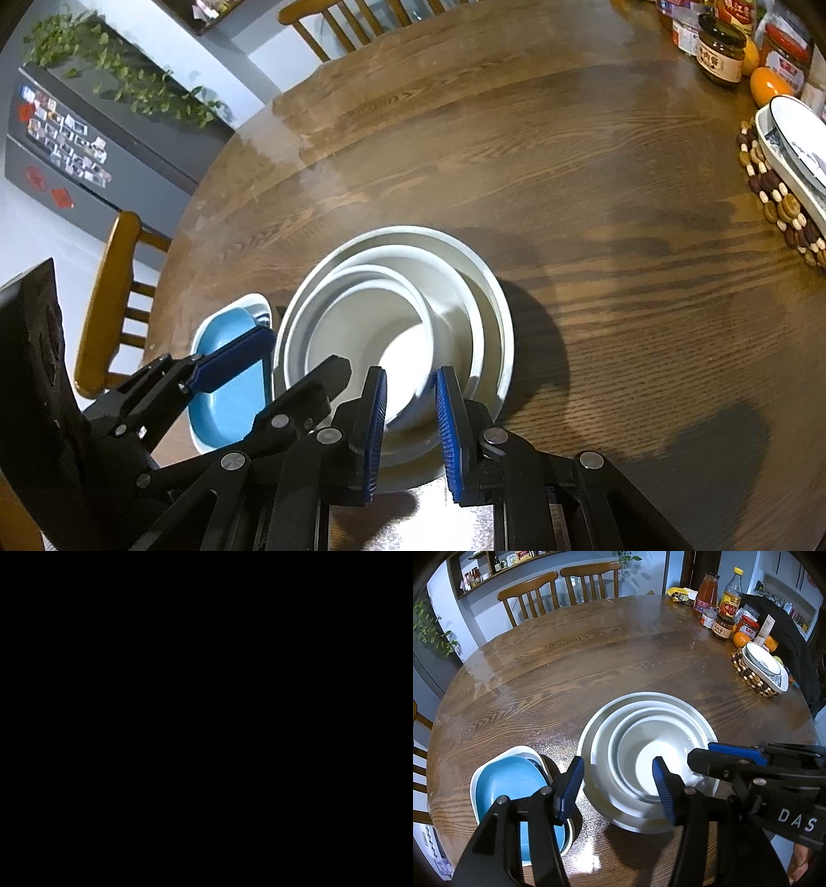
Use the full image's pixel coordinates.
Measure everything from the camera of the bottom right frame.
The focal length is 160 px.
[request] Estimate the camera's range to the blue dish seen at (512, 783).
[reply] 159 millimetres.
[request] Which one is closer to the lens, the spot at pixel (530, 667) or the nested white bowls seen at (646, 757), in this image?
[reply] The nested white bowls seen at (646, 757).
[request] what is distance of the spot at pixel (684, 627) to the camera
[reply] 370 millimetres.
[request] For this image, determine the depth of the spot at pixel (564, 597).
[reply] 924 millimetres.
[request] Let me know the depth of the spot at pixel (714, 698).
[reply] 244 millimetres.
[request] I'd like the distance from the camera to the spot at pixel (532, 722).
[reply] 221 millimetres.
